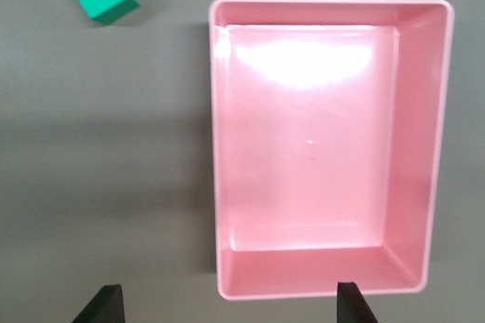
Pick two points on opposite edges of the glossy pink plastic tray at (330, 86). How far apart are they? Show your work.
Real size: about 32.5 cm
Opposite edges: (331, 0), (331, 295)
Size in pixels = 295 - 0 = 295 px
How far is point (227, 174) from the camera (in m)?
0.48
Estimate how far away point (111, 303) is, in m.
0.14
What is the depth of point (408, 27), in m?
0.43
